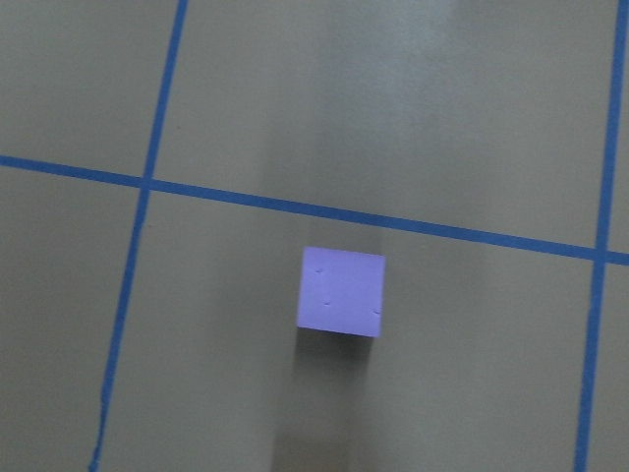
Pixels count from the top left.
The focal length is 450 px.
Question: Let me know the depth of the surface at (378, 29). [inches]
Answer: 16.5

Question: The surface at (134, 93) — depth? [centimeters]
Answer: 43.6

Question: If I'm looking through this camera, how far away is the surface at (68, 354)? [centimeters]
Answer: 41.6

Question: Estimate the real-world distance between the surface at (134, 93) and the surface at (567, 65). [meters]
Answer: 0.399

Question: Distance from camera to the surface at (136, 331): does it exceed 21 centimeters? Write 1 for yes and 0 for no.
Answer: 1

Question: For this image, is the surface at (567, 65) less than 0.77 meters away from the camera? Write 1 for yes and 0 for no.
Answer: 1

